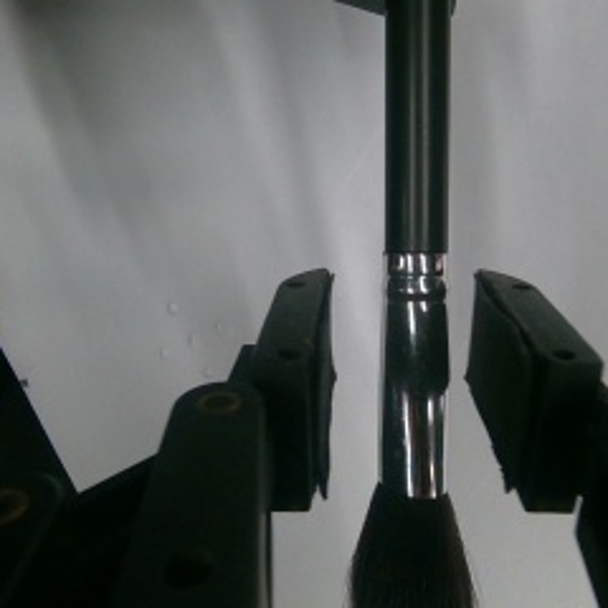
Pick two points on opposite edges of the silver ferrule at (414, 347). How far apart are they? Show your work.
Real size ≈ 4.0 cm
Opposite edges: (411, 497), (417, 254)
Size in pixels = √((417 − 411)² + (497 − 254)²) = 243 px
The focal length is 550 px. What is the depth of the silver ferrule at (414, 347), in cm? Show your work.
Depth = focal length × real size ÷ size in pixels = 550 × 4.0 ÷ 243 = 9.1 cm
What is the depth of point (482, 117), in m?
0.15
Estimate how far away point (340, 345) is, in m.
0.17
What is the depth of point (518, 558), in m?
0.19
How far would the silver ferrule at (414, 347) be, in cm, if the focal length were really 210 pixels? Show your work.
Depth = focal length × real size ÷ size in pixels = 210 × 4.0 ÷ 243 = 3.5 cm
